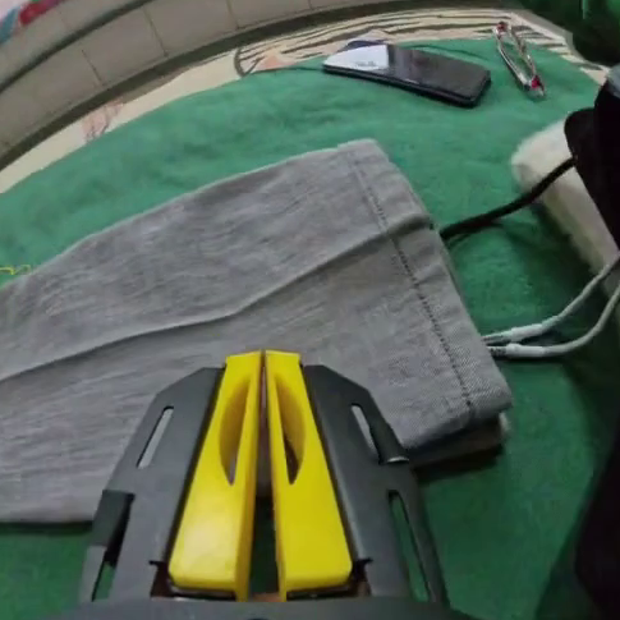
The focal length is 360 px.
From this vantage point, how far off is the surface at (390, 232)? Roughly is fine. Answer in a sentence. The distance from the camera to the surface at (390, 232) comes out to 8 inches.
At what distance from the camera does the surface at (70, 283) appear? Roughly is fine. Answer in a sentence. Looking through the camera, the surface at (70, 283) is about 10 inches away.
the depth at the surface at (44, 175)? Roughly is fine. Answer in a sentence. The camera is separated from the surface at (44, 175) by 18 inches.
Estimate how far the surface at (430, 90) lies from the surface at (312, 183) in the physical scene. Roughly is fine. Answer in a sentence. Going straight from the surface at (312, 183) to the surface at (430, 90) covers 9 inches.
Let me know the depth of the surface at (407, 203). Roughly is fine. Answer in a sentence. The surface at (407, 203) has a depth from the camera of 8 inches.
